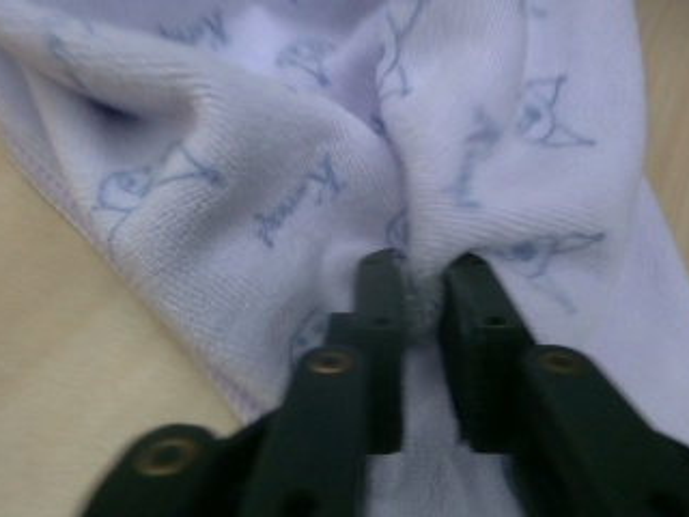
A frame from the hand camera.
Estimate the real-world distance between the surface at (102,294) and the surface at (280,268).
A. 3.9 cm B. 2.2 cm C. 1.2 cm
A
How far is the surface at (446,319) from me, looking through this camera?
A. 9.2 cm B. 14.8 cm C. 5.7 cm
A
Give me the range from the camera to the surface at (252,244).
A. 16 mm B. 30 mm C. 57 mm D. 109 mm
D
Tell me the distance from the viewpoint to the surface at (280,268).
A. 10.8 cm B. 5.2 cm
A
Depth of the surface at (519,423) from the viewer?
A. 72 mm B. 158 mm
A
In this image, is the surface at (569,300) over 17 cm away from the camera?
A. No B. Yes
A
